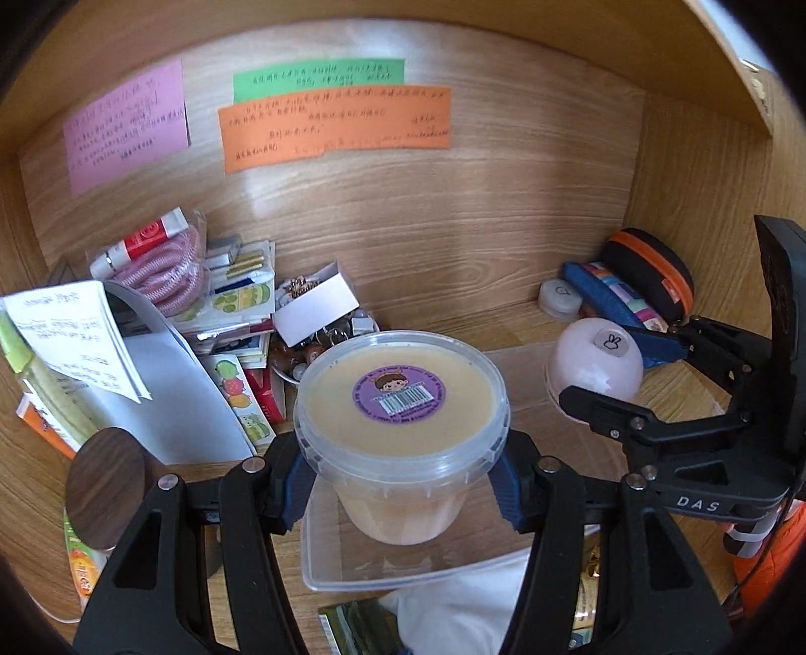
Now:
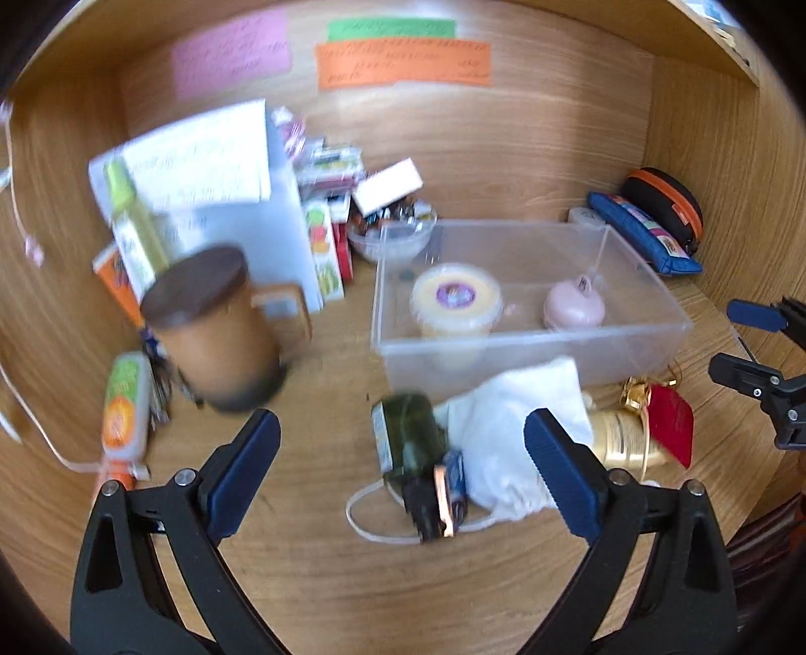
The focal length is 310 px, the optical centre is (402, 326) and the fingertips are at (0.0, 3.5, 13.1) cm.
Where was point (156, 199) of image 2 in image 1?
[50, 364]
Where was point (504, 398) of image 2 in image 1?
[452, 610]
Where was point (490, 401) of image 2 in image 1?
[439, 612]
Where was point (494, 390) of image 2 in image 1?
[443, 600]
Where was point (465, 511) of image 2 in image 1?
out of view
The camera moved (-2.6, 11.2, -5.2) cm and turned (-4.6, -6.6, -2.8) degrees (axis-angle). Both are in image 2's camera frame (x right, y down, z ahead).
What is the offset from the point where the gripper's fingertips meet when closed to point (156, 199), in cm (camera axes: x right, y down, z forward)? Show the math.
Match in image 1: (50, 364)
Lens distortion: too large to triangulate
Depth ≈ 18.5 cm
Right of the camera ≈ -21.1 cm
Down from the camera ≈ -10.8 cm
Offset = (right, down, depth) - fingertips = (-21.1, -10.8, 18.5) - (0.0, 3.5, 13.1) = (-21.1, -14.3, 5.4) cm
If I closed now, would that point be between the fingertips? no
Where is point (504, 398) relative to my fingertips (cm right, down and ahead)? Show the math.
Match in image 1: (452, 610)
Lens distortion: too large to triangulate
Depth ≈ 18.0 cm
Right of the camera ≈ 6.2 cm
Down from the camera ≈ 4.4 cm
Offset = (right, down, depth) - fingertips = (6.2, 4.4, 18.0) - (0.0, 3.5, 13.1) = (6.2, 0.9, 4.9) cm
If I closed now, would that point be between the fingertips? no
